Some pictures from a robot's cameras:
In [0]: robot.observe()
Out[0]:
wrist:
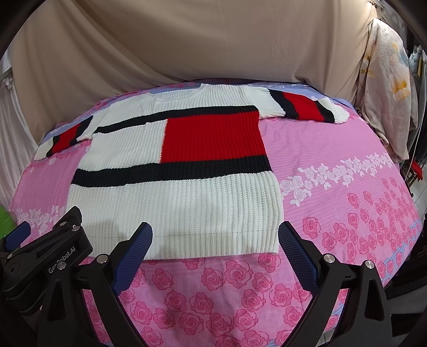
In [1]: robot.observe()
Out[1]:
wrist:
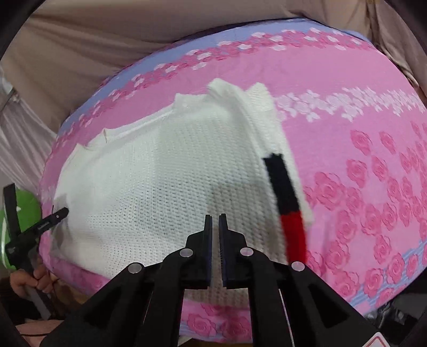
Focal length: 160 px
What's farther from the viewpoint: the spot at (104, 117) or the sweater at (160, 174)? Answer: The spot at (104, 117)
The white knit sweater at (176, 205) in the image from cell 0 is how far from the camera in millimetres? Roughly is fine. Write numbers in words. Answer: Two hundred sixty-seven millimetres
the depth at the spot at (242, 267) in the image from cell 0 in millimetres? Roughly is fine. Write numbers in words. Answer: Two hundred six millimetres
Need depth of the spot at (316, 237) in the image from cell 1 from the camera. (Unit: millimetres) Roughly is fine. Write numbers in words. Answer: One hundred thirty millimetres
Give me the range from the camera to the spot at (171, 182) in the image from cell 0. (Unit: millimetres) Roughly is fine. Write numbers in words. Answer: Two hundred ninety-five millimetres
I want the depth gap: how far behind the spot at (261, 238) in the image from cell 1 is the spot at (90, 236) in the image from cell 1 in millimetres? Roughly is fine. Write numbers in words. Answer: Forty-four millimetres
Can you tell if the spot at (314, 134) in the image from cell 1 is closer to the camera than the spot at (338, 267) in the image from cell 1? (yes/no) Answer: No
